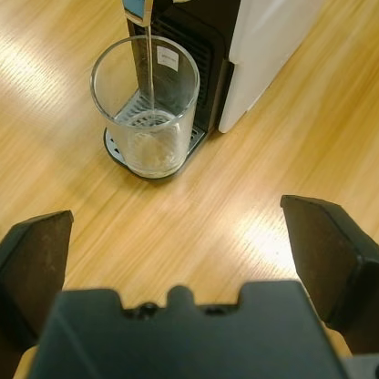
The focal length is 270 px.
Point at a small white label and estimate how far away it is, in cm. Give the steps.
Location: (165, 58)
Edge pixels: (157, 53), (178, 62)
Span in pixels = √((178 - 157)² + (62 - 53)²) = 23 px
Physical span ≈ 1.7 cm
Distance from the camera = focal length · physical span / span in pixels = 270 · 1.7 / 23 = 20.0 cm
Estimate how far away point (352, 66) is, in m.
0.315
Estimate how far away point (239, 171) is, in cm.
28.1
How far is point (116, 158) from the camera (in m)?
0.255
